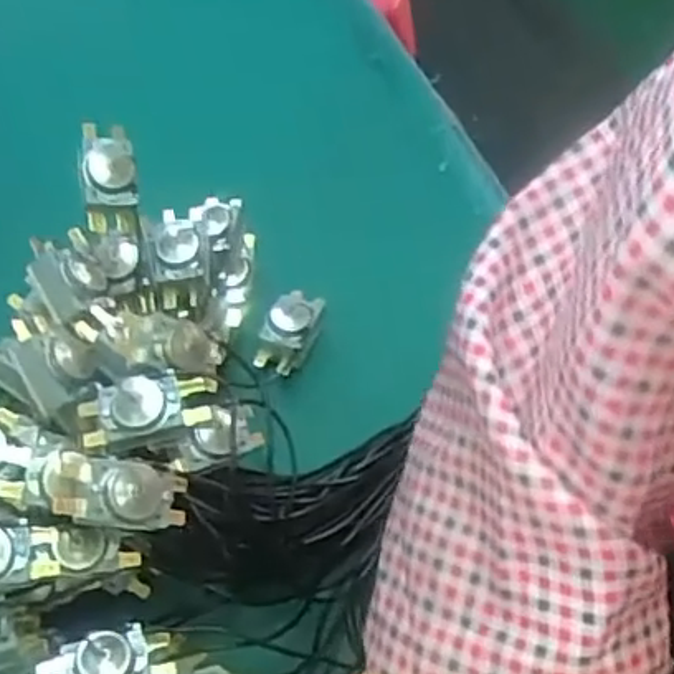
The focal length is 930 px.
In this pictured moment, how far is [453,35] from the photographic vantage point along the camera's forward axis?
166.6cm

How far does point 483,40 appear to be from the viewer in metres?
1.702

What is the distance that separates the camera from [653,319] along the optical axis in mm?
285

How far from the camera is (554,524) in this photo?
32.5 centimetres

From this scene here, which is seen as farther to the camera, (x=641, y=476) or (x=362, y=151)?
(x=362, y=151)

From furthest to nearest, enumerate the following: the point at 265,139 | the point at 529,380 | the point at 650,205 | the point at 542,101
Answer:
the point at 542,101, the point at 265,139, the point at 529,380, the point at 650,205

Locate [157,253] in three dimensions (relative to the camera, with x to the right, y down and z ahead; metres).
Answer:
(-0.098, -0.046, 0.509)

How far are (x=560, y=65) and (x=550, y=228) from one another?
4.974ft

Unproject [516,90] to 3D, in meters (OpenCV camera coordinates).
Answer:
(0.329, -0.453, 1.734)

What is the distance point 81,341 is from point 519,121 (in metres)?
1.389

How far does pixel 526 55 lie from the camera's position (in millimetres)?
1756

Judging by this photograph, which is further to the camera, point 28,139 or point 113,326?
point 28,139

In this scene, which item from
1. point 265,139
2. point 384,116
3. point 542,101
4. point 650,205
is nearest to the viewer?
point 650,205

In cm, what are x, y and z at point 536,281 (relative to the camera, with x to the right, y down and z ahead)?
(7.9, -2.2, 37.5)

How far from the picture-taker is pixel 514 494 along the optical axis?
331 millimetres

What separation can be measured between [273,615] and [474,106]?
4.412 ft

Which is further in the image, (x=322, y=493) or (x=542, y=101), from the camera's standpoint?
(x=542, y=101)

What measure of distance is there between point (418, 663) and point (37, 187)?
623mm

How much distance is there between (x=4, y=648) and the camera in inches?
16.01

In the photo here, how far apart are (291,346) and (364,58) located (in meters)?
0.267

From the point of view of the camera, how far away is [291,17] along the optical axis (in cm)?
72.9

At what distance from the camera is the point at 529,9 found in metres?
1.772

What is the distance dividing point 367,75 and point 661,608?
465 millimetres
